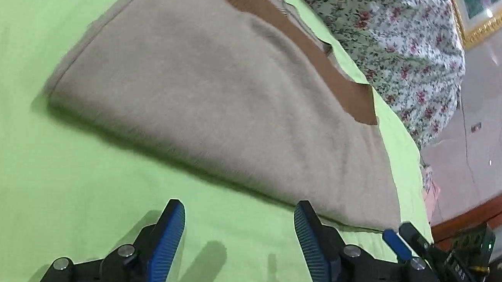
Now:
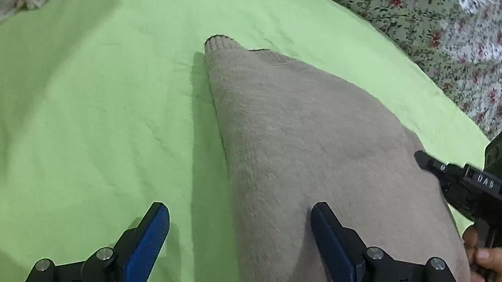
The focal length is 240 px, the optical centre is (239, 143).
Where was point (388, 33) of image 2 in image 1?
[312, 6]
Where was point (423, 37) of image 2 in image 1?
[349, 15]
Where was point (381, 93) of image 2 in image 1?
hidden
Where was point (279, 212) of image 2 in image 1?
moved
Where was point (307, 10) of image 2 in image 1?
out of view
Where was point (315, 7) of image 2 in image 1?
out of view
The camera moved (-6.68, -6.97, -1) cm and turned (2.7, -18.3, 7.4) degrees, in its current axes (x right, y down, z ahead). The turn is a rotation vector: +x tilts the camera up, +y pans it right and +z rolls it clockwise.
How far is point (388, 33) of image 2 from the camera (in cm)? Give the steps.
Match in image 1: (312, 6)
Lens distortion: too large to triangulate
Estimated depth ≈ 39.9 cm
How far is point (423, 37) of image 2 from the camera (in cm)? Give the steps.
Match in image 1: (349, 15)
Lens distortion: too large to triangulate
Estimated depth ≈ 36.6 cm
